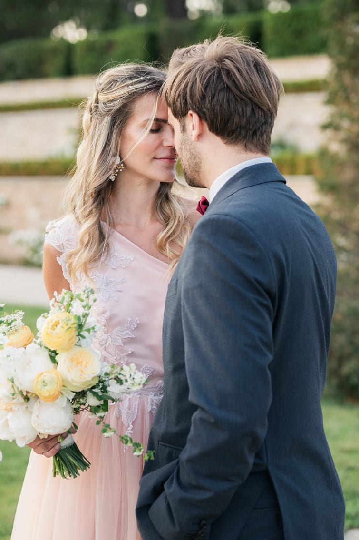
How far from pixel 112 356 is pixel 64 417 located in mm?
563

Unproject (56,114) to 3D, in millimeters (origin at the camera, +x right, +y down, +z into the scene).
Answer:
(-2953, -3728, 18558)

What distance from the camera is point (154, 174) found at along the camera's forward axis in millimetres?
2616

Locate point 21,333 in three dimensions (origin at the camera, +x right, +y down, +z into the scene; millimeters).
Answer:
(-412, 166, 2031)

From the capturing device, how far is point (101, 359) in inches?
95.4

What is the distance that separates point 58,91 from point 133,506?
20171mm

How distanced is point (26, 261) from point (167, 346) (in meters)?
13.4

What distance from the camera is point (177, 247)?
8.88 ft

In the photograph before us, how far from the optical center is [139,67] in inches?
105

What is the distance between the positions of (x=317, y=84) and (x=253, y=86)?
522 inches

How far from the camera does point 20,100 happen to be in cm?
2251

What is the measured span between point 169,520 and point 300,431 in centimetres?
35

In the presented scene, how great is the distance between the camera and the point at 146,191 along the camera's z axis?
9.19ft

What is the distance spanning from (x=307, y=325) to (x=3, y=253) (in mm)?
14302

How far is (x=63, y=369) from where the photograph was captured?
1910 millimetres

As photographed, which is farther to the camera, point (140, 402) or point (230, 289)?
point (140, 402)

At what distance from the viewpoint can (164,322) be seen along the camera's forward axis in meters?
1.87

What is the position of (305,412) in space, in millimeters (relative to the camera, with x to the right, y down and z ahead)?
(285, 320, 1789)

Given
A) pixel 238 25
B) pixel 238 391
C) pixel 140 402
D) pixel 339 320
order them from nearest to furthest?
pixel 238 391 → pixel 140 402 → pixel 339 320 → pixel 238 25

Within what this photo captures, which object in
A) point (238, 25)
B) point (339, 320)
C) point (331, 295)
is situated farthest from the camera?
point (238, 25)

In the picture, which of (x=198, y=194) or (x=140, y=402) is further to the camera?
(x=198, y=194)

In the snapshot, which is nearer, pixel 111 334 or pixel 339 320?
pixel 111 334

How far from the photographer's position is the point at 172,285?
1.85 m
